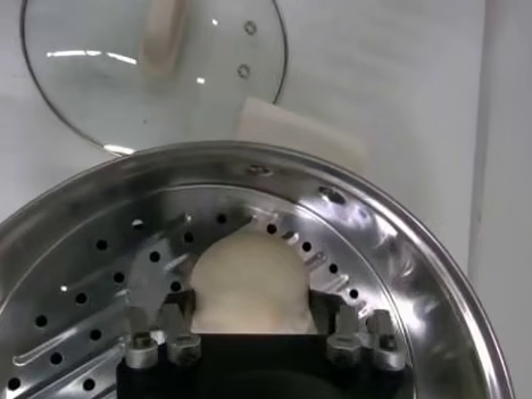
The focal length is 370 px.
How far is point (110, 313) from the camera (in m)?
0.25
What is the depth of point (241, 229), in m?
0.26
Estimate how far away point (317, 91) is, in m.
0.43
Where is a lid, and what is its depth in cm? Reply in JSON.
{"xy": [96, 80], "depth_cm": 38.4}
